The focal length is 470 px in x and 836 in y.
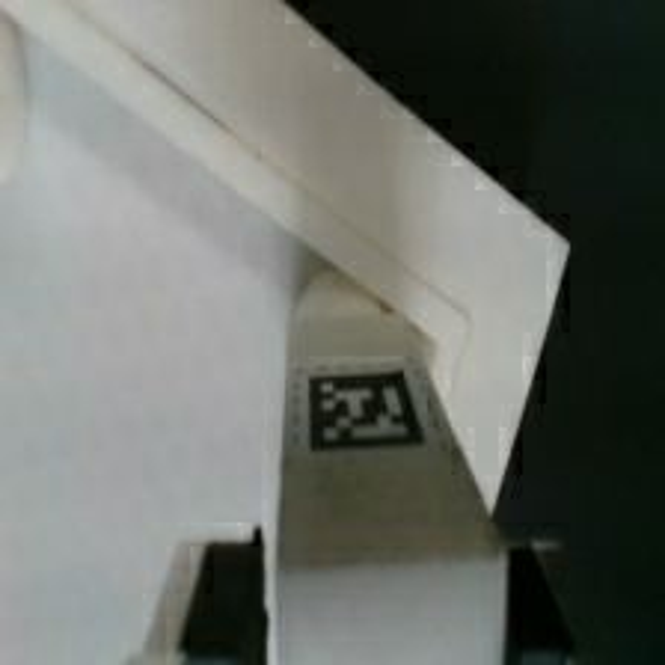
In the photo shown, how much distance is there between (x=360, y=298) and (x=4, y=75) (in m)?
0.105

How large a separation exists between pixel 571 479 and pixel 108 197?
16.4 cm

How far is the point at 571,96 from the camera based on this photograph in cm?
14.9

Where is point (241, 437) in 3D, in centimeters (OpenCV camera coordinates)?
(-3.2, 2.1, 15.5)

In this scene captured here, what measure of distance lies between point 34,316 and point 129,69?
6.3 centimetres

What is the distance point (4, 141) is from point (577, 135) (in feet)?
0.565

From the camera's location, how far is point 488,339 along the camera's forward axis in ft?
0.431

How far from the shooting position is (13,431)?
0.489 feet

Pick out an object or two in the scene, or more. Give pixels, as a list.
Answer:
- leg (381,476)

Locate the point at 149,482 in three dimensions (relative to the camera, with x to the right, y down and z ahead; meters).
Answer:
(-0.062, 0.029, 0.155)

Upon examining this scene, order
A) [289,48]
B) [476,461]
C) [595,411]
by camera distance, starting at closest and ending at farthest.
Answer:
[289,48] → [476,461] → [595,411]

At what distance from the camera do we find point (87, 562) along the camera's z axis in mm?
157

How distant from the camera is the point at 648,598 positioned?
179mm

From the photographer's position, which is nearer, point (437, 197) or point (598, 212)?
point (437, 197)

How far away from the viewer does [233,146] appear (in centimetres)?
11.7

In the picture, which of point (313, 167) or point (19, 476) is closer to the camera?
point (313, 167)

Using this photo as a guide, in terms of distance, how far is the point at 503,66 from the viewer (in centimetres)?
14.6

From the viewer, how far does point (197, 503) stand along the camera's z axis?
0.516 ft
